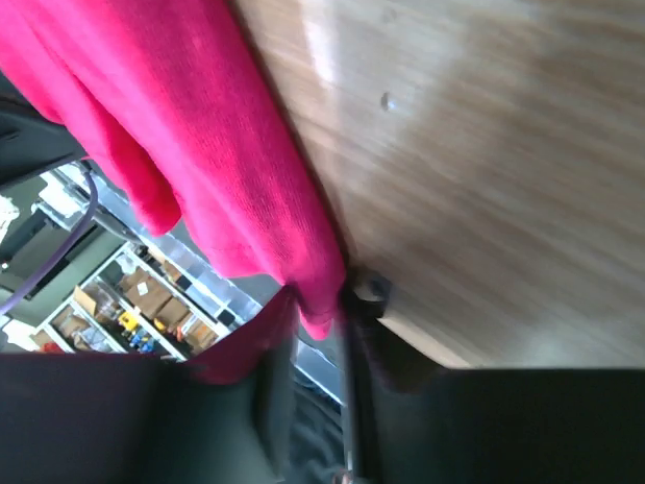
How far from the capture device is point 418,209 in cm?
7.5

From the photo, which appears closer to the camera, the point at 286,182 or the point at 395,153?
the point at 395,153

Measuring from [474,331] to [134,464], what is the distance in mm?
89

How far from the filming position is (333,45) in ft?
0.187

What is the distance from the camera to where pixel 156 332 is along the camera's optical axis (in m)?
3.524

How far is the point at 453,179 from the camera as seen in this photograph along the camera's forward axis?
0.062m

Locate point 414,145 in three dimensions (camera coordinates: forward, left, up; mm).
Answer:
(62, -14, 15)

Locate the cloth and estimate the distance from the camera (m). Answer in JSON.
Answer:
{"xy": [199, 129], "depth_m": 0.079}

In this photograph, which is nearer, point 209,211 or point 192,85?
point 192,85

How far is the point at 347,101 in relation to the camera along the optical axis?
0.213 ft

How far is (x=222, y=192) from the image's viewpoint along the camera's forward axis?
92 millimetres

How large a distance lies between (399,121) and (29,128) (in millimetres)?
235

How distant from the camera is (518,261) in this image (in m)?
0.067

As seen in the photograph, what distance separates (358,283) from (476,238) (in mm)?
66

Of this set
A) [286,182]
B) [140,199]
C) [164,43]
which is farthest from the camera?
[140,199]

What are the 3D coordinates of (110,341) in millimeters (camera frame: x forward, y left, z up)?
(3548, 1848, -869)

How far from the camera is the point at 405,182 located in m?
0.071
